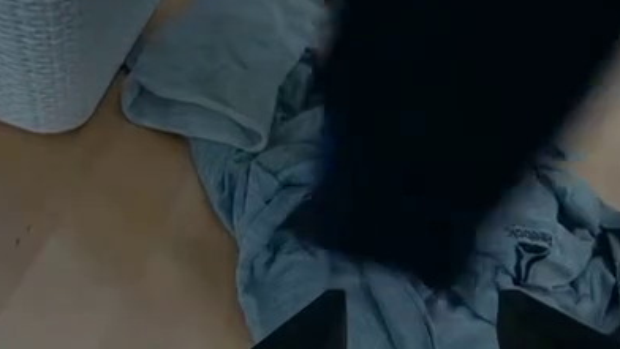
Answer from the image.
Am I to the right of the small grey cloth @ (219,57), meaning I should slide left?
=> Yes
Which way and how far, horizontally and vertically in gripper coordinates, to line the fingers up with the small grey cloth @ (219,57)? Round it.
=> 10 centimeters to the left; 4 centimeters up.
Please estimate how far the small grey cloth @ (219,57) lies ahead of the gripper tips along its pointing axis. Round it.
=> About 22 centimeters.
